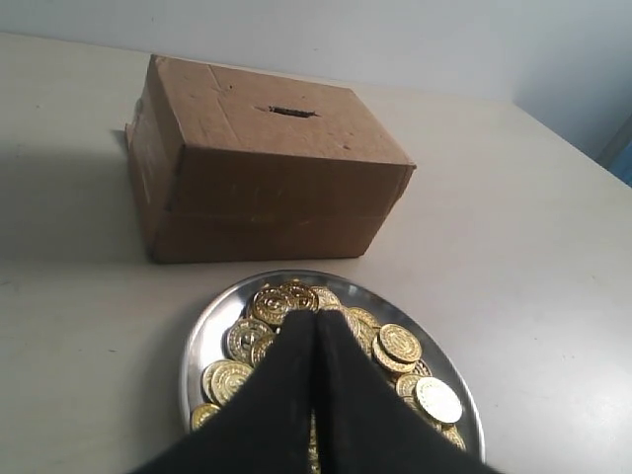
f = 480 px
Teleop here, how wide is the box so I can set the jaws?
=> approximately 232 millimetres
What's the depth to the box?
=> approximately 345 millimetres
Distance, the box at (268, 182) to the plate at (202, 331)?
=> approximately 110 millimetres
